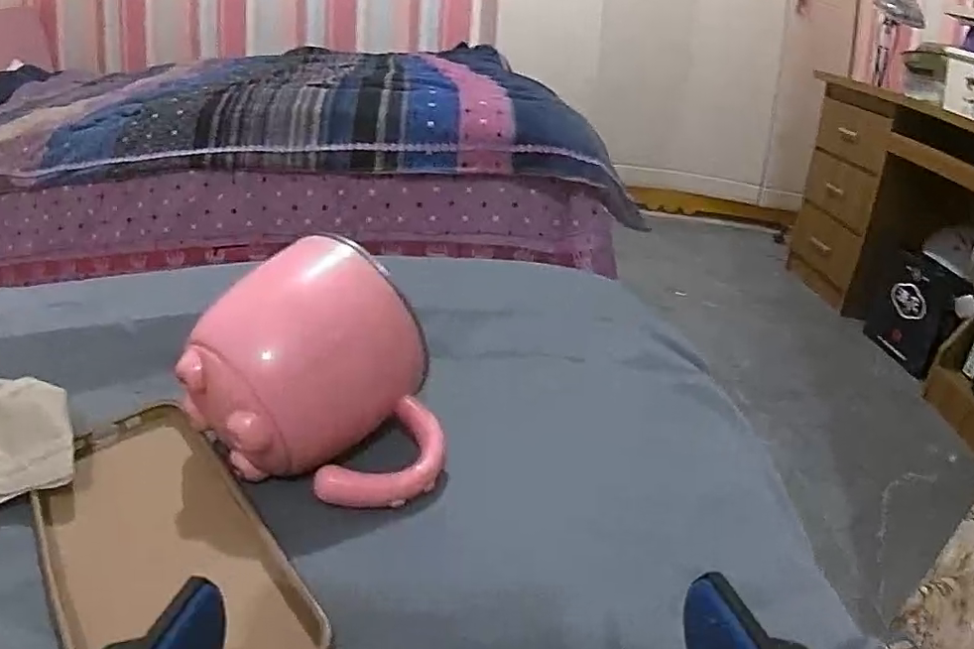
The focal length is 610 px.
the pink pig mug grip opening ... 0.082 metres.
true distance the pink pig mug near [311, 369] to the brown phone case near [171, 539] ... 0.076 metres.
